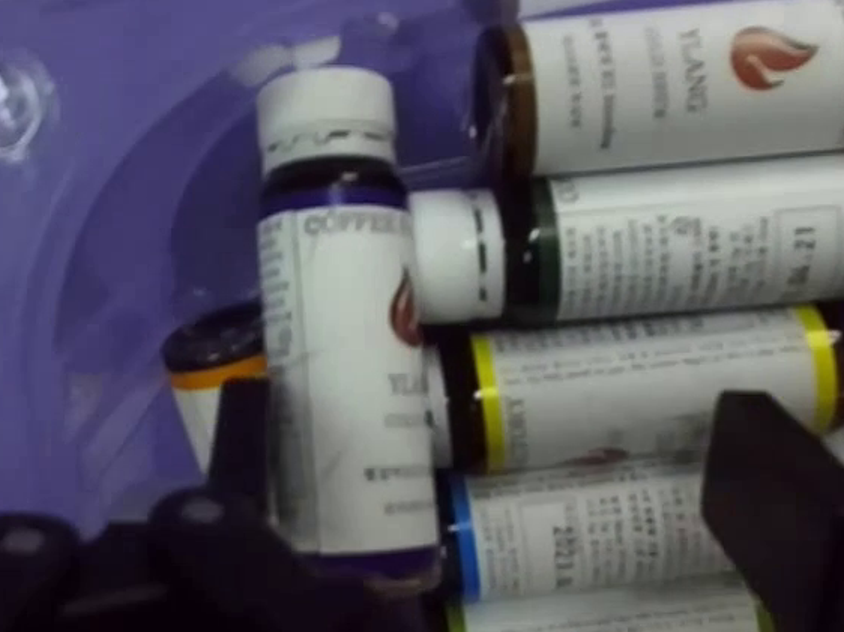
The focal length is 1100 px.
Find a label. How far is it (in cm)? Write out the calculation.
Position in the image: (715, 81)
Opposite edges: (698, 6), (711, 159)
Span in the image = √((711 − 698)² + (159 − 6)²) = 154 px
True span ≈ 2.2 cm
Depth = focal length × true span ÷ span in the image = 1100 × 2.2 ÷ 154 = 15.7 cm
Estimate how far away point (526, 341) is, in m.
0.177
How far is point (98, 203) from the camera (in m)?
0.191
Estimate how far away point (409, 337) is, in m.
0.163
